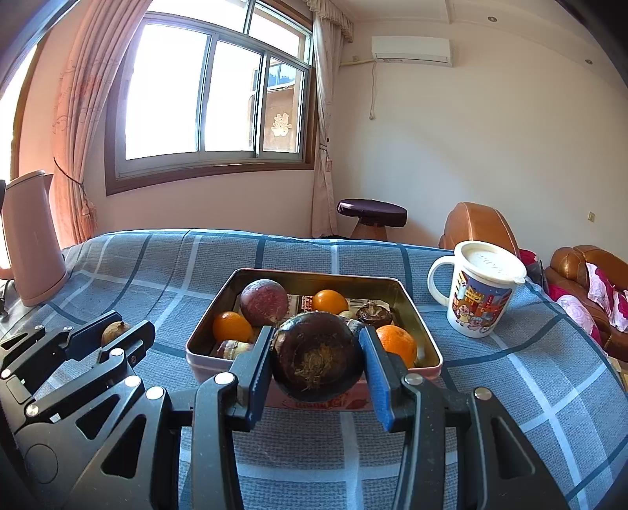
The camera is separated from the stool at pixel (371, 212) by 182.5 cm.
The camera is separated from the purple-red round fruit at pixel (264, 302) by 23.7 cm.
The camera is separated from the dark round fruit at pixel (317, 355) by 9.7 cm.
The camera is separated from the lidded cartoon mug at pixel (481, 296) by 22.2 cm.
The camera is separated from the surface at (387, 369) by 8.1 cm.
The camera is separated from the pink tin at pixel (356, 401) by 16.3 cm.
